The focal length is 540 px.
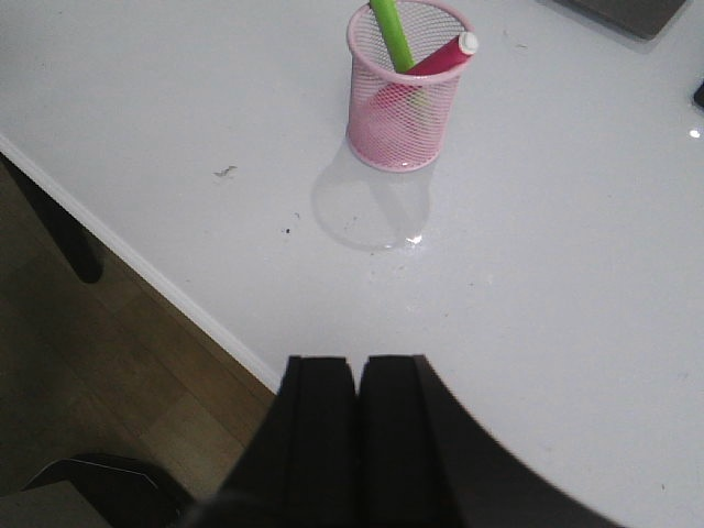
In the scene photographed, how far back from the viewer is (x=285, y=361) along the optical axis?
352 millimetres

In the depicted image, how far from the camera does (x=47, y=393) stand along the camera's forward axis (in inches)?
43.90

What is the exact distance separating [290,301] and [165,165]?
0.514 feet

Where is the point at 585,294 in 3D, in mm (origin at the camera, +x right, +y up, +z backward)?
(170, -31, -391)

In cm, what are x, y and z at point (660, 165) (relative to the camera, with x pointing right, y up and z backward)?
(26.1, 7.2, -45.8)

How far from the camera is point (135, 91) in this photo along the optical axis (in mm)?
469

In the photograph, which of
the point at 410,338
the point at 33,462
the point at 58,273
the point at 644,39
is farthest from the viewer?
the point at 58,273

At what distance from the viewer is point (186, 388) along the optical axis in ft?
3.719

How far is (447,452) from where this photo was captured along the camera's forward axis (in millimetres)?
80

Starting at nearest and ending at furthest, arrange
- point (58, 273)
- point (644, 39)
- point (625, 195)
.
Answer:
point (625, 195)
point (644, 39)
point (58, 273)

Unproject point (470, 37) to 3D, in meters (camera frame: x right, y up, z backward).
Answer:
(0.077, 0.135, -0.346)

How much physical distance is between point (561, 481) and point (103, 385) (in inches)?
40.58

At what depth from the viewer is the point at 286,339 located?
1.181ft

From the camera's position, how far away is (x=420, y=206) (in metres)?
0.423

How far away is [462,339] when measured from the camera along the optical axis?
36.8 cm

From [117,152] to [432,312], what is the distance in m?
0.278

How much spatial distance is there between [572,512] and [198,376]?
3.790 feet

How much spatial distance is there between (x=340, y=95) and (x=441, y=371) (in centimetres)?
26.0

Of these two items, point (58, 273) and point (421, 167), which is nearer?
point (421, 167)

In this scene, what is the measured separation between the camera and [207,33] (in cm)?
51.3

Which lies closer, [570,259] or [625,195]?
[570,259]

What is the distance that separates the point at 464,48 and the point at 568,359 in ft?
0.704

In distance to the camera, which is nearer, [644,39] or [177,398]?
[644,39]
